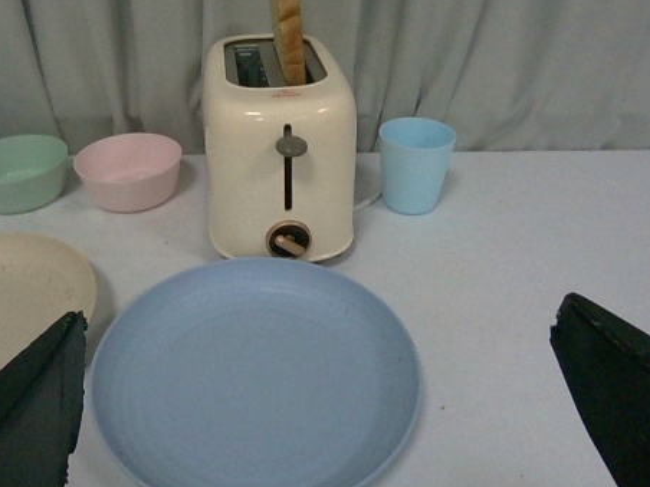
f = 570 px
Prompt: How far back from the lens is the light blue plate seen at x=258, y=382? In m, please. Answer in a sentence.
Response: The z-distance from the camera to the light blue plate seen at x=258, y=382 is 0.408 m.

Prompt: The light blue plate seen at x=258, y=382 is the target. How far do I shift sideways and vertically to align? In m, please. Answer in a sentence.
Response: Lining the jaws up with the light blue plate seen at x=258, y=382 requires a translation of 0.002 m left and 0.256 m down.

